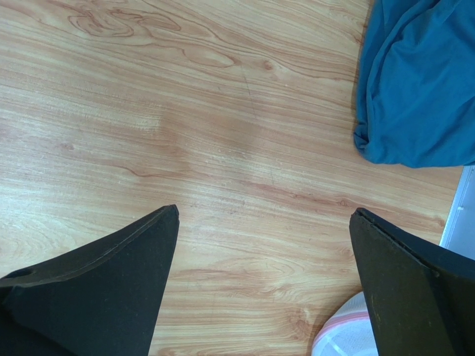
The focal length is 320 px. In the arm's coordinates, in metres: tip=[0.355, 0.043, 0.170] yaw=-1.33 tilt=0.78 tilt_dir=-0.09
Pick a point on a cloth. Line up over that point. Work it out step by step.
Cloth: pixel (471, 61)
Going straight down, the gripper lands at: (215, 171)
Error right in the image ≈ 0.245 m
Error up in the image ≈ 0.100 m
Image right, in the arm's axes = (cos(yaw), sin(yaw)) = (cos(-1.33), sin(-1.33)) = (0.238, -0.971)
Image up, in the arm's axes = (-sin(yaw), cos(yaw)) = (0.971, 0.238)
Move = error right · image right + error up · image up = 0.245 · (0.238, -0.971) + 0.100 · (0.971, 0.238) = (0.155, -0.214) m
Goal = tip + move = (0.355, 0.043) + (0.155, -0.214) = (0.510, -0.171) m
Distance to move = √(0.155² + (-0.214)²) = 0.264 m
Already lined up (within 0.02 m)? 0.264 ≥ 0.02, so no
